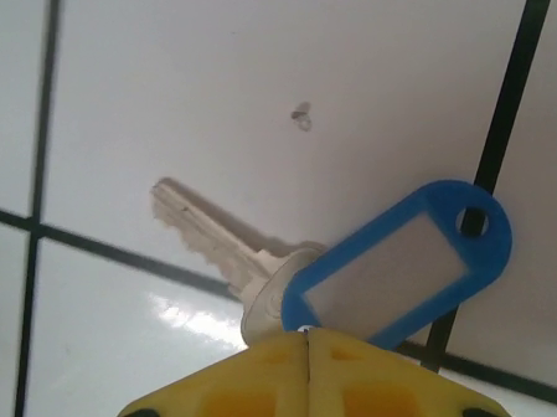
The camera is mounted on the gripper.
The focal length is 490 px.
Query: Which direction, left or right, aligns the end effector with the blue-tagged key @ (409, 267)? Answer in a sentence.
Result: To center on the blue-tagged key @ (409, 267), the arm must translate right.
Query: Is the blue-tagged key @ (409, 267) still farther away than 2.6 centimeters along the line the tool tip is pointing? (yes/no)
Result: No
